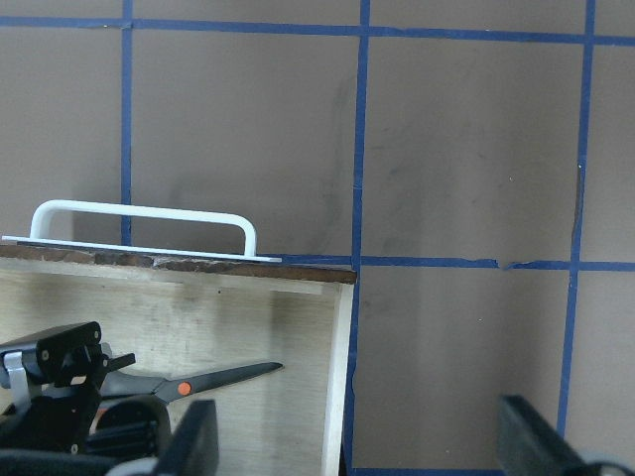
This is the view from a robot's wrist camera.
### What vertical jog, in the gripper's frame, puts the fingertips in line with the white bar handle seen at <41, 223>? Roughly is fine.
2 in up

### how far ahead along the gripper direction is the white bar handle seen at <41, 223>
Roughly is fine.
8 in

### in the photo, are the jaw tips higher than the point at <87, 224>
no

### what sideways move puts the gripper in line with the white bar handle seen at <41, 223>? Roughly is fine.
9 in left

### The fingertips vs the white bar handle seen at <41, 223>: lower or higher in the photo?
lower

